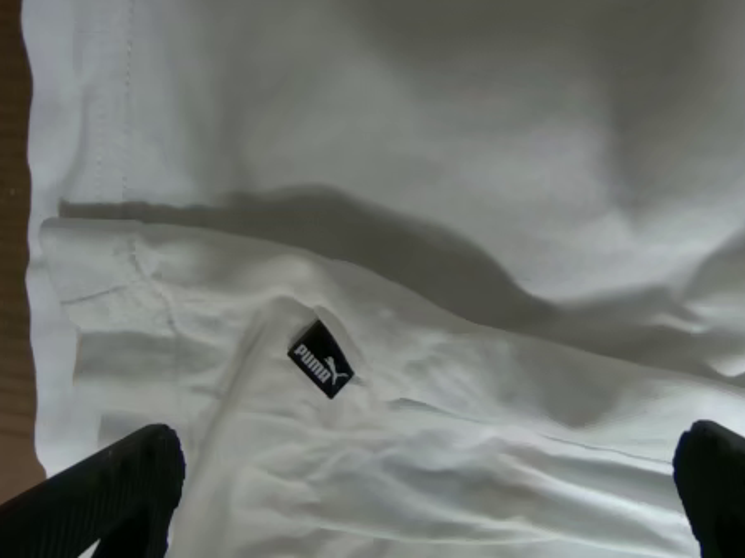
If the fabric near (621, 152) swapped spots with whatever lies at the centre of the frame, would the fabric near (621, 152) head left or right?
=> left
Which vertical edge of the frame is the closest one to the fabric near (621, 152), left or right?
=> right
